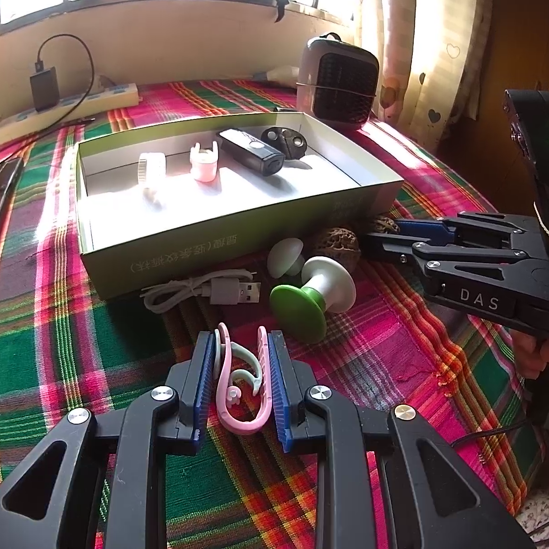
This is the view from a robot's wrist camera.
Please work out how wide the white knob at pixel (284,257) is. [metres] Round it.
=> about 0.02 metres
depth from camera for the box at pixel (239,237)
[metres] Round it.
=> about 0.15 metres
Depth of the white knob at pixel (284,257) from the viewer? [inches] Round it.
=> about 6 inches
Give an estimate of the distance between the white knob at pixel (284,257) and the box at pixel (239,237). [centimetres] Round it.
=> about 3 centimetres
